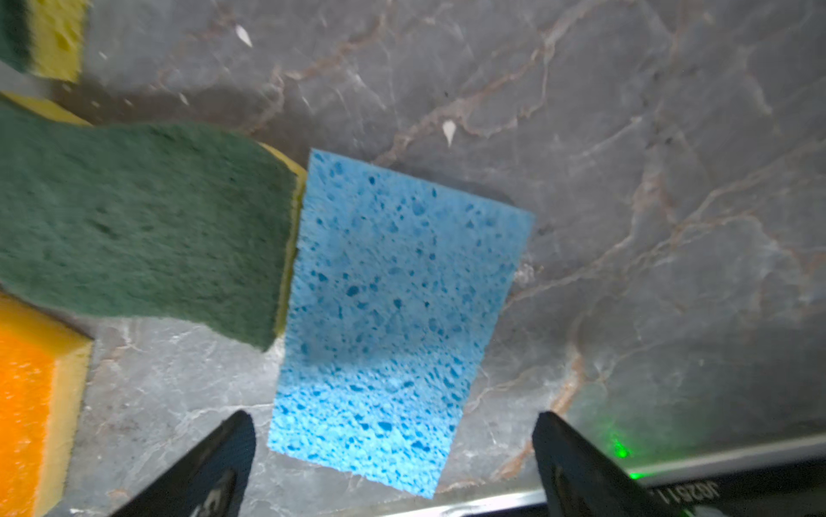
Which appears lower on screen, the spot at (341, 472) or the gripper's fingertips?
The spot at (341, 472)
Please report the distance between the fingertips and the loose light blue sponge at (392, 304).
About 3.7 cm
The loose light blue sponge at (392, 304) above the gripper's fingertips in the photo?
Yes
